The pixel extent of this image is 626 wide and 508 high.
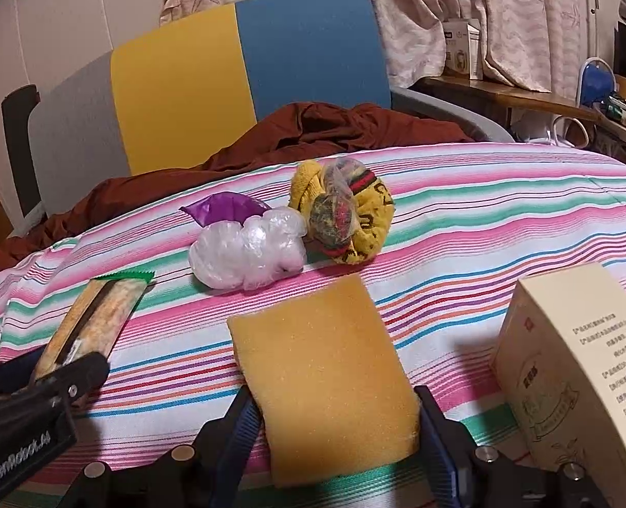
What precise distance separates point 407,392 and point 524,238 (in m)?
0.162

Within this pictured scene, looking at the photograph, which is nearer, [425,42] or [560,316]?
[560,316]

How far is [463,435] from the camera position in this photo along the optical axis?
0.238 feet

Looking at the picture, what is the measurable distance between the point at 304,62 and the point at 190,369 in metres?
0.824

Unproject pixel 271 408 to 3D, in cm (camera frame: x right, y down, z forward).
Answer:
(-1.4, 4.9, 9.3)

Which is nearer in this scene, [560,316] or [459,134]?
[560,316]

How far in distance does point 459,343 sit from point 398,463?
6.4 centimetres

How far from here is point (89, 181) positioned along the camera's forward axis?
2.482 ft

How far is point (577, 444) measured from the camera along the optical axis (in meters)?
0.056

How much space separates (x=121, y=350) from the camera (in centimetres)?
15.8

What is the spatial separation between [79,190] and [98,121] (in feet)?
0.704

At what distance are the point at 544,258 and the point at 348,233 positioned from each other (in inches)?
5.30

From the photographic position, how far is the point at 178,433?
11.3 centimetres

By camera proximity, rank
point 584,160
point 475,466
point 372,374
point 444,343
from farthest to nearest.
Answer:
point 584,160
point 444,343
point 372,374
point 475,466

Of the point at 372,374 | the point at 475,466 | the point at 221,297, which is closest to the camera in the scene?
the point at 475,466

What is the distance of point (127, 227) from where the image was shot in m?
0.295

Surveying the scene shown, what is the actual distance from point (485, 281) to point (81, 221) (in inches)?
18.07

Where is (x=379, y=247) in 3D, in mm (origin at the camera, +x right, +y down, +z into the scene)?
(37, -4, 178)

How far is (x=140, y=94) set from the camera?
2.274 ft

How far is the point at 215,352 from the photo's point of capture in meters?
0.150

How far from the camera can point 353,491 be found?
0.285 ft

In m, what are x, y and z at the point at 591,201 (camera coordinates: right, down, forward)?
(0.278, -0.070, 0.226)

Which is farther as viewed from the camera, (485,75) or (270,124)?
(485,75)
